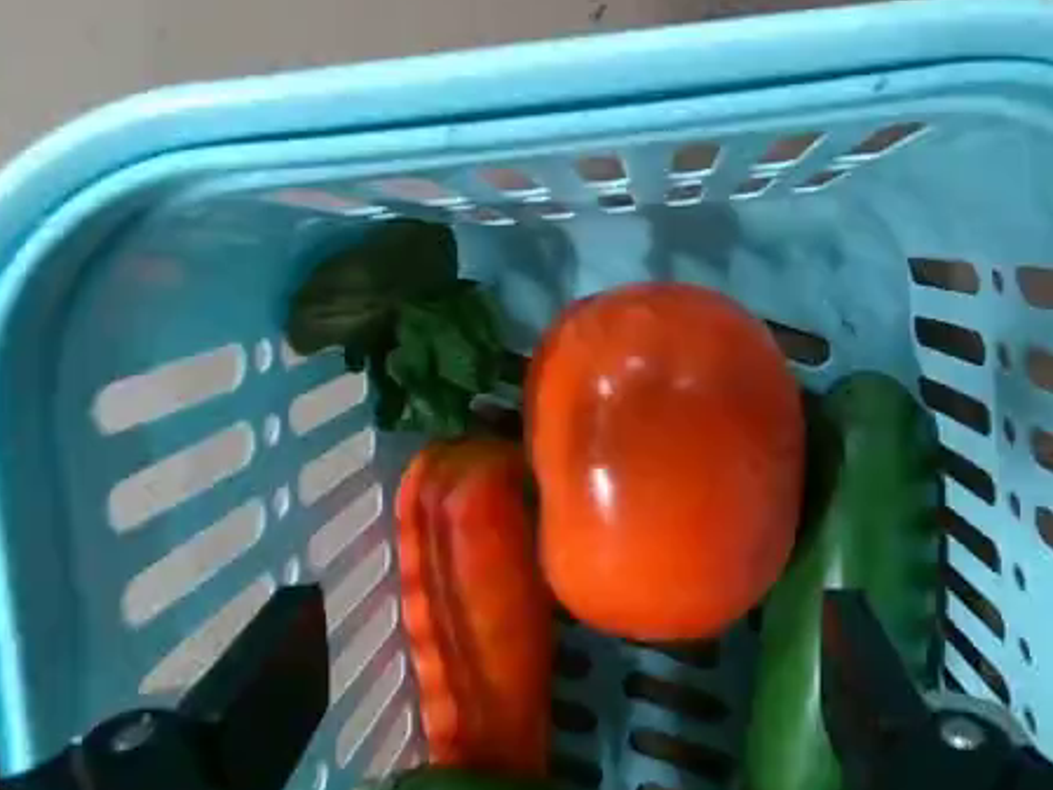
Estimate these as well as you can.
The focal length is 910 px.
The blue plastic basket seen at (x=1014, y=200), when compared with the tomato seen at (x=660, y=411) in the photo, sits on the right.
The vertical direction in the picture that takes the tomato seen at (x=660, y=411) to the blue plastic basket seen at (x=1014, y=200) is up.
